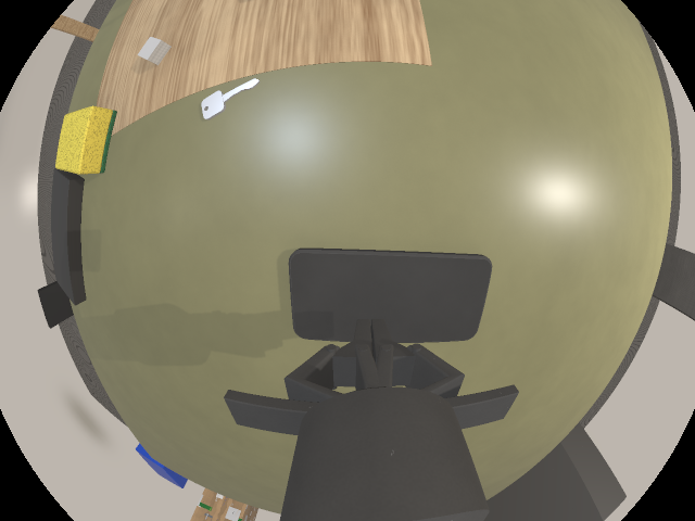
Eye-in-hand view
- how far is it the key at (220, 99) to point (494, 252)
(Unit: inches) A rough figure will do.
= 9
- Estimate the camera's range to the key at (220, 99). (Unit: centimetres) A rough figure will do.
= 13
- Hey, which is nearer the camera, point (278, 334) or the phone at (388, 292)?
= phone at (388, 292)
